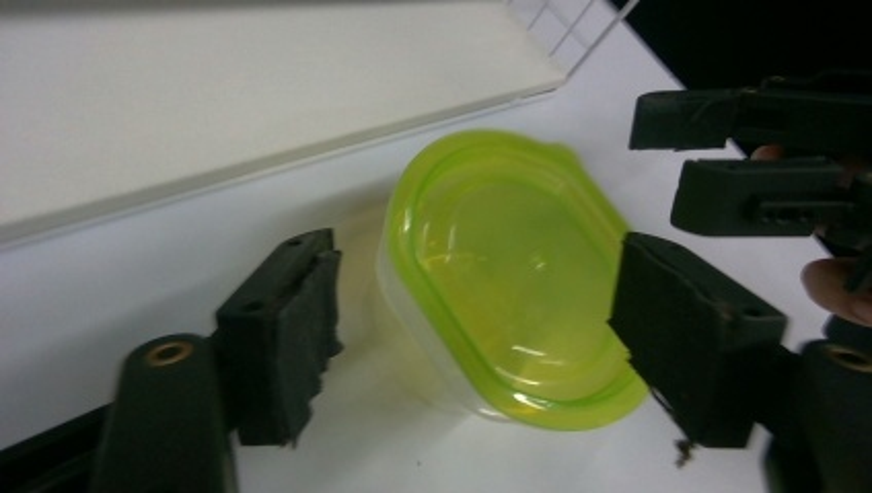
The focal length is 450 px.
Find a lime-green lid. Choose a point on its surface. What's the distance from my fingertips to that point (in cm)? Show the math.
Where the fingertips would meet: at (476, 272), depth ≈ 11.2 cm
Lime-green lid: at (504, 226), depth ≈ 14.8 cm
Forward = object depth - fingertip depth = 14.8 - 11.2 = 3.6 cm
Right of the fingertips ≈ 1.3 cm
Down from the fingertips ≈ -1.3 cm
Total distance = √(forward² + right² + down²) = √(3.6² + 1.3² + (-1.3)²) = 4.0 cm
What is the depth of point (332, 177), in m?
0.198
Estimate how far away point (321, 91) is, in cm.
20.0
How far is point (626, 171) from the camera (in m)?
0.313
